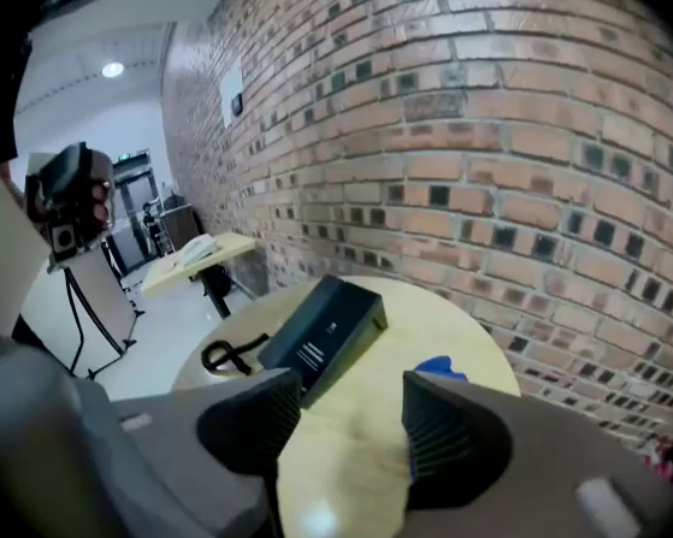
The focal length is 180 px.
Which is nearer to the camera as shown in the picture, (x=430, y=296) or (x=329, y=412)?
(x=329, y=412)

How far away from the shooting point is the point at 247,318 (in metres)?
0.398

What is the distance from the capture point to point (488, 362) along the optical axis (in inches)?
8.48

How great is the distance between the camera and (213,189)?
132.0 centimetres

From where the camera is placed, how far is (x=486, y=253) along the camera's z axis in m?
0.299

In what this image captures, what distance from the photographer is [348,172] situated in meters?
0.452

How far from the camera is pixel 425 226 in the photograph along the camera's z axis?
0.373m

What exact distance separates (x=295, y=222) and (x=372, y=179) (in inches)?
15.02

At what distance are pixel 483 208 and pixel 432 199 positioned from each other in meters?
0.103

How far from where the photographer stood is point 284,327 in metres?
0.286

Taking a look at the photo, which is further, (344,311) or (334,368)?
(344,311)

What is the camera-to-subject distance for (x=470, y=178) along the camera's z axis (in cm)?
27.1

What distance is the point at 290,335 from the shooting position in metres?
0.272

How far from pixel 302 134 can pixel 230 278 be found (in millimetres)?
2124

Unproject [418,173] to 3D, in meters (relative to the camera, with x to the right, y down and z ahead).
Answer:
(0.167, -0.201, 0.337)

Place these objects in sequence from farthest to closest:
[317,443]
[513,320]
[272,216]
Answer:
1. [272,216]
2. [513,320]
3. [317,443]

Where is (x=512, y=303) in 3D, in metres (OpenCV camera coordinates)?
(0.377, 0.070, 0.288)

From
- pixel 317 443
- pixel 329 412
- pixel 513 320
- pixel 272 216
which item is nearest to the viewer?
pixel 317 443

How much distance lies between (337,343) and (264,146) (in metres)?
0.785

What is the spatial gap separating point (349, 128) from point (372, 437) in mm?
599

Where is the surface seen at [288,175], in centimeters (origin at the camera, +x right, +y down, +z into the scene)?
(-17.6, -34.1, 62.0)

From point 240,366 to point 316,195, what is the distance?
510mm
